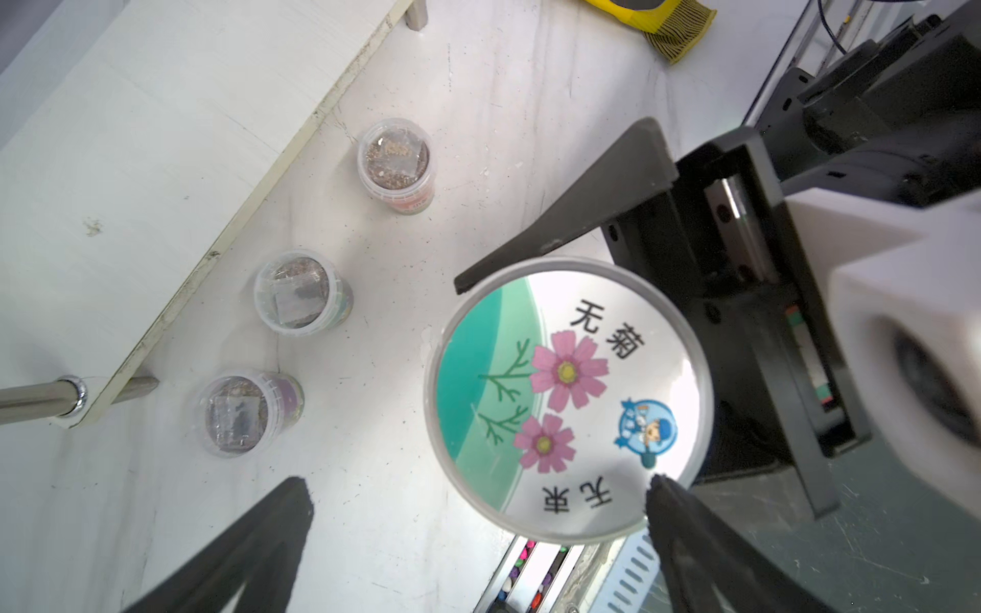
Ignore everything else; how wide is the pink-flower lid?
Around 8.2 cm, I'd say.
